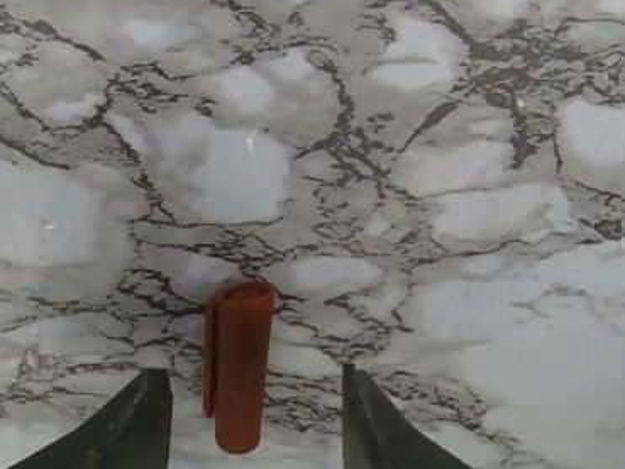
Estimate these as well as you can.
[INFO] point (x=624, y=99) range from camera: 17 cm
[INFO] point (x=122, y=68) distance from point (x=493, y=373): 12 cm
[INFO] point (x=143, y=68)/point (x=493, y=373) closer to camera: point (x=143, y=68)
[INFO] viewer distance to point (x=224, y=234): 16 cm
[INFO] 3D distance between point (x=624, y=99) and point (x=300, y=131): 7 cm
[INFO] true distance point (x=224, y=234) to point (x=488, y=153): 6 cm
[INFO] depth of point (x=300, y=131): 16 cm
